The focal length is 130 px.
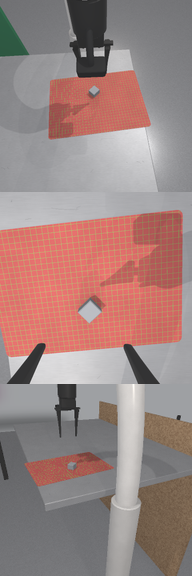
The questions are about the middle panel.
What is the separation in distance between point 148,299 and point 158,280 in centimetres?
3.8

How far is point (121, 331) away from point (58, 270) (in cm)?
15.9

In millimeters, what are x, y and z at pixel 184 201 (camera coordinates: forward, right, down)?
(215, 139, -137)

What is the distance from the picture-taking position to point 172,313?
24.1 centimetres

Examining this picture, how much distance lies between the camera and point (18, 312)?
221 millimetres

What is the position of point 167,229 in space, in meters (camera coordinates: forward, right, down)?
(0.218, 0.115, -0.096)

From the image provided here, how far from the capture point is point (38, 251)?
0.681 ft

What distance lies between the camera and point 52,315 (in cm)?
22.6

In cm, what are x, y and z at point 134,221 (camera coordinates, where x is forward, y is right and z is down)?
(21.2, 6.2, -10.8)

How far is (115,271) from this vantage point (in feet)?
0.730

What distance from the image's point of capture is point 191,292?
0.239 meters

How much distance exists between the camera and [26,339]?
22.9 cm

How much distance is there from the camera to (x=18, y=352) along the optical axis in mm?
232

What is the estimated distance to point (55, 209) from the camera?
20.1 centimetres
